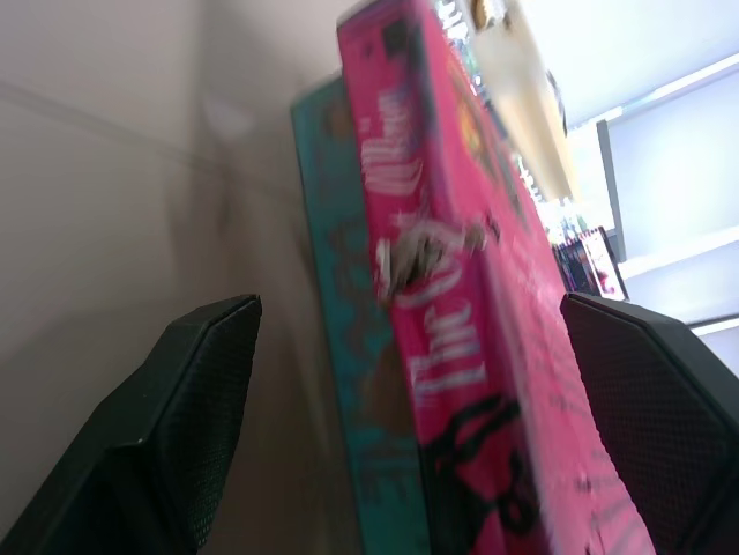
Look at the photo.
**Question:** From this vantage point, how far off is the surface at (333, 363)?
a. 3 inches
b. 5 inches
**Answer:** b. 5 inches

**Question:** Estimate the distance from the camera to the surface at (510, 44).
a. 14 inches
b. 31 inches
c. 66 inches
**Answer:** a. 14 inches

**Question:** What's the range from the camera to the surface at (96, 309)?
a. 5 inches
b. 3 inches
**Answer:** b. 3 inches

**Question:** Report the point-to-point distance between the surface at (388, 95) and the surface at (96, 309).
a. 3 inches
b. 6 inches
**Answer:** a. 3 inches

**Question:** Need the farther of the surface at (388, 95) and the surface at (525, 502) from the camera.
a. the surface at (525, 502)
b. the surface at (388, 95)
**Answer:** b. the surface at (388, 95)

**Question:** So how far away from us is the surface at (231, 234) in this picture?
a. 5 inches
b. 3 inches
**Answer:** a. 5 inches

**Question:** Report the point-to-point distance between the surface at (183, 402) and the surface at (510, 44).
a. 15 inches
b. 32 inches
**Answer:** a. 15 inches

